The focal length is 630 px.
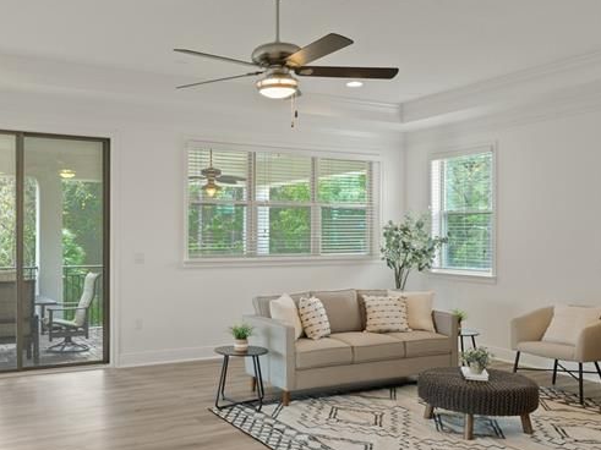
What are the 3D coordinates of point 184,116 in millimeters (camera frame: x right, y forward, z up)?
(-1351, 7079, 1242)

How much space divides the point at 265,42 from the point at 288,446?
3.23 m

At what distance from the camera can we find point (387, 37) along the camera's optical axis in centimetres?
538

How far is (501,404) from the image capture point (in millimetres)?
4412

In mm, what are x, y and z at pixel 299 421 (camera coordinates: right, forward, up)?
(-26, 4797, -1503)

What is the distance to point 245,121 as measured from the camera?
751cm

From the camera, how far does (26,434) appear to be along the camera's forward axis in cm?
423

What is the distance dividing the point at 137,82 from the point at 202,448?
12.2ft

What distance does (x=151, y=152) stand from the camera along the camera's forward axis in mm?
6872

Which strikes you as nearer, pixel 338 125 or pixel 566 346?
pixel 566 346

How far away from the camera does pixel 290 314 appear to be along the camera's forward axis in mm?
5603

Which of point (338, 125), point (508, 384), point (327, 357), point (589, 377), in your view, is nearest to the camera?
point (508, 384)

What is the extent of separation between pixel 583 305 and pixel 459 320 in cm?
135

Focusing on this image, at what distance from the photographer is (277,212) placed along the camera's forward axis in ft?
26.0

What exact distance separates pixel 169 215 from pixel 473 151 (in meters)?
3.80

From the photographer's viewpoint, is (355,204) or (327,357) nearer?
(327,357)

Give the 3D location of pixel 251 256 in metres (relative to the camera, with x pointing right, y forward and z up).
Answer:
(-0.63, 7.67, -0.39)

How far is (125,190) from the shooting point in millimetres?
6653

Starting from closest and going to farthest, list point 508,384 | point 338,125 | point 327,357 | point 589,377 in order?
1. point 508,384
2. point 327,357
3. point 589,377
4. point 338,125

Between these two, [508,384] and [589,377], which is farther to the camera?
[589,377]

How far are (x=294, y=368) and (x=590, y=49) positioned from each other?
12.6ft

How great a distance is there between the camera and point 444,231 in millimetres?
8480

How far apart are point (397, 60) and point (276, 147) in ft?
7.25
